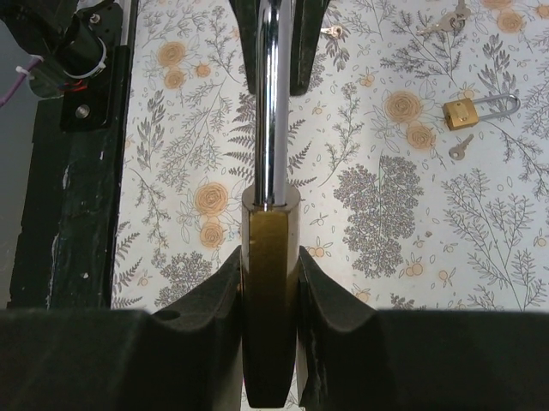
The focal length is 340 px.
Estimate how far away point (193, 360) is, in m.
0.052
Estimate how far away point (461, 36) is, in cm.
38.5
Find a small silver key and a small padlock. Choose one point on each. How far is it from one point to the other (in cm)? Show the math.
Small silver key: pixel (456, 151), depth ≈ 35.1 cm
Small padlock: pixel (460, 111), depth ≈ 34.9 cm
Gap across the image ≈ 4.2 cm
Depth gap = 35.1 - 34.9 = 0.2 cm
Total distance = sqrt(gap across the image^2 + depth gap^2) = sqrt(4.2^2 + 0.2^2) = 4.2 cm
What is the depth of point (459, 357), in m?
0.031
